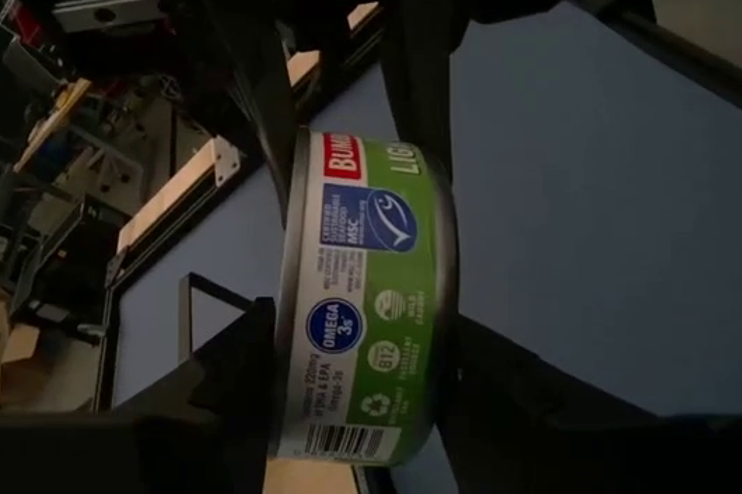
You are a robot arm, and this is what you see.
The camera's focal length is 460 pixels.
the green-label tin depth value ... 90 mm.
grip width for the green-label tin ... 36 mm.
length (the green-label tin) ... 73 mm.
